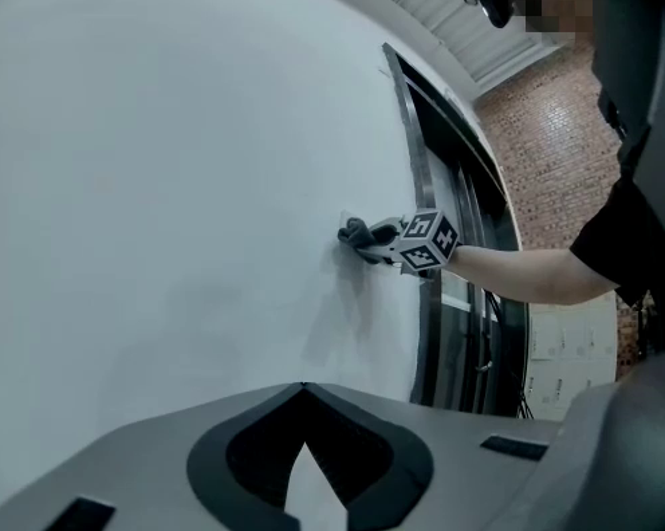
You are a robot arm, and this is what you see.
Compare the depth of the spot at 394,305 and the spot at 271,284. Which is farther?
the spot at 394,305

Looking at this photo, what's the depth of the spot at 197,136? Measure in cm.
31.4 cm

Looking at this photo, what's the depth of the spot at 275,347? Measure in cm.
32.4 cm

In terms of distance from the camera, does the spot at 246,130 exceed the spot at 152,345? Reply YES or NO.
YES

Along the viewing direction, how far away is the spot at 431,101? Measure in cm.
111.5 cm

Give the 3D distance separating the spot at 197,136 and the spot at 246,130. Measure in cm.
10.6 cm

